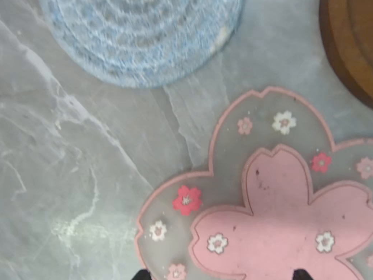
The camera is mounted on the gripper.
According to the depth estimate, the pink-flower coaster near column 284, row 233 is 12 centimeters from the camera.
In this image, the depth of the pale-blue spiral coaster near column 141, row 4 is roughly 13 centimeters.
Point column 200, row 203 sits 13 centimeters from the camera.
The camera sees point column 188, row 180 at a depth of 13 centimeters.
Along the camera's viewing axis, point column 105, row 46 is 13 centimeters out.
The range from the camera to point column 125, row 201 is 14 centimeters.
